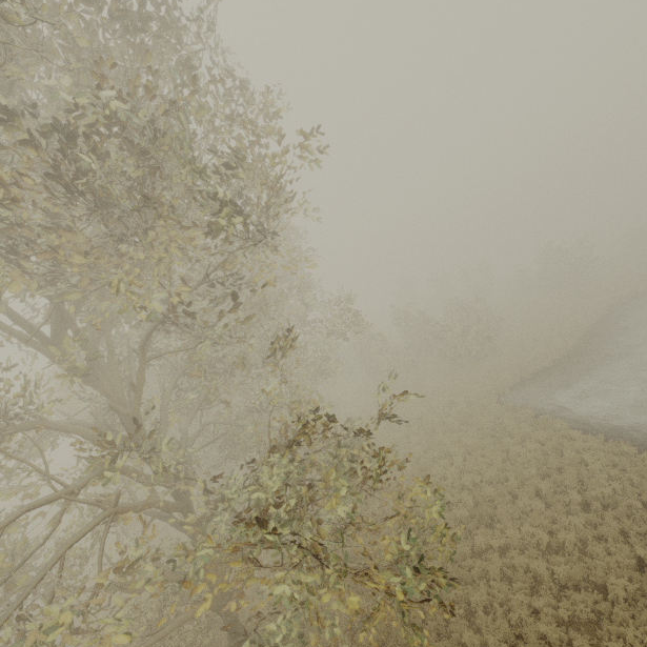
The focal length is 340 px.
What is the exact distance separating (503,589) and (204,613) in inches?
389

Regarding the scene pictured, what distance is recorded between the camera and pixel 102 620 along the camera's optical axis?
496cm

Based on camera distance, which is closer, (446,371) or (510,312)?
(446,371)

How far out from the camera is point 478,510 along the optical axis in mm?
12983

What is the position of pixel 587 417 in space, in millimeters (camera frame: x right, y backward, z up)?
(13370, -16841, -4744)

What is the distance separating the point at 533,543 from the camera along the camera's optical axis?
37.3 ft

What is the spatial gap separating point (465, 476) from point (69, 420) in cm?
1551

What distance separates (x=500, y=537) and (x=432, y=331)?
17986 millimetres

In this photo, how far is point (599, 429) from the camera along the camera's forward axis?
1566 cm

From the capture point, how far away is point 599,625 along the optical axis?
8.85m

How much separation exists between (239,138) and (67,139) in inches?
123

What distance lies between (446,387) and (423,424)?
4974 millimetres

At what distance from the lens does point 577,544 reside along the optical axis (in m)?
11.0

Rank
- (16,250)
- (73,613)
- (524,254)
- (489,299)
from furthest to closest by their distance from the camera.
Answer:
(524,254), (489,299), (16,250), (73,613)

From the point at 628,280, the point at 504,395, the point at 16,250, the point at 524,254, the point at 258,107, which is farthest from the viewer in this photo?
the point at 524,254

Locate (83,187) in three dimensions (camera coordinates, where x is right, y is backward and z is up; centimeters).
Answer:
(-343, -486, 194)

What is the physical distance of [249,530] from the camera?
437 cm

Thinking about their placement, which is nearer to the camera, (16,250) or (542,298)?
(16,250)

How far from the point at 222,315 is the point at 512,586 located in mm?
12263

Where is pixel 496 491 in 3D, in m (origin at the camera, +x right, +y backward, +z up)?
(7.23, -13.99, -7.05)

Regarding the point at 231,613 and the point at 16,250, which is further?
the point at 231,613
